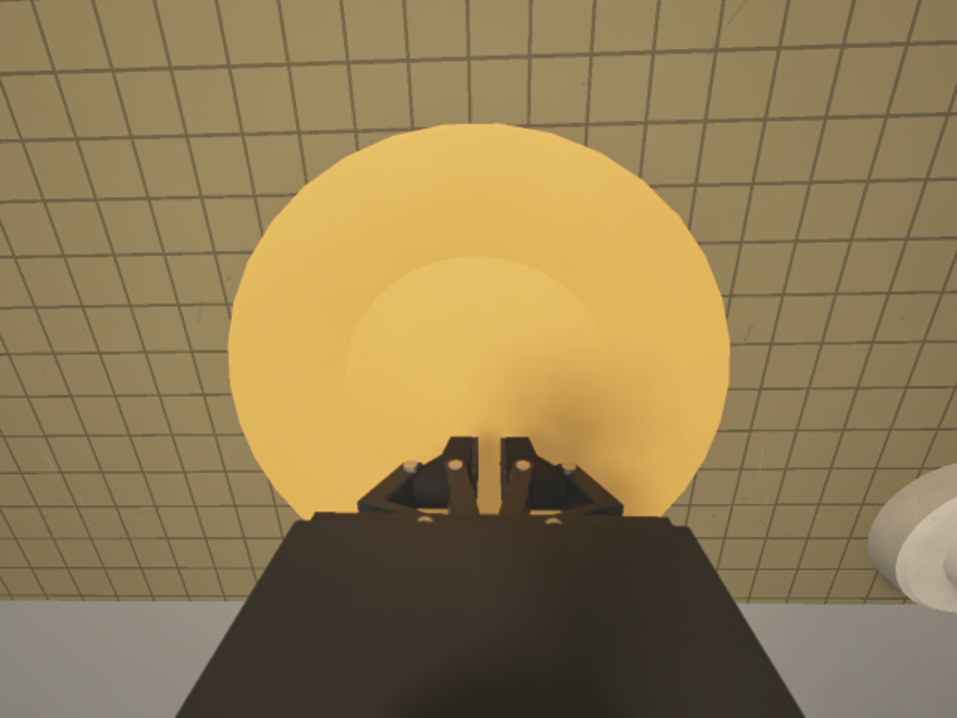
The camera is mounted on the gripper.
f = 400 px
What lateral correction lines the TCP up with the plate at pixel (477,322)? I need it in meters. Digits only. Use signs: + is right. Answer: -0.006
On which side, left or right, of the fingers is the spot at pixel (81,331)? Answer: left
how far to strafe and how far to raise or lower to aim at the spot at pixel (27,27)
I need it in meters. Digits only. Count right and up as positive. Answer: -0.182, 0.154
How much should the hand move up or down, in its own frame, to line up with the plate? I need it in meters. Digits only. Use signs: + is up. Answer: 0.037
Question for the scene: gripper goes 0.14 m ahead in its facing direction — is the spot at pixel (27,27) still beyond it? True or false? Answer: False
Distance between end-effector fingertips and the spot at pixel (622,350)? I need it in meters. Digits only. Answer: 0.083
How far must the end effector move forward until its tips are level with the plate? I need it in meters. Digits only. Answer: 0.050
